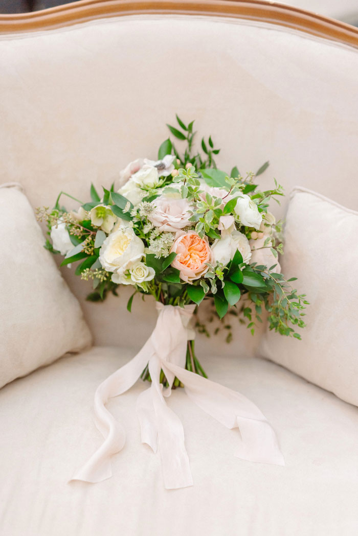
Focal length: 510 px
[INFO] real distance the bridal bouquet near (180, 269) to the white garden rose near (120, 250) (metres): 0.104
[INFO] the small white flower near (248, 211) depth value (metres): 0.759
[INFO] farther one between the surface at (115, 115) and the bridal bouquet near (180, 269): surface at (115, 115)
[INFO] distance from camera to the blush silk ribbon near (165, 418) (metres): 0.775
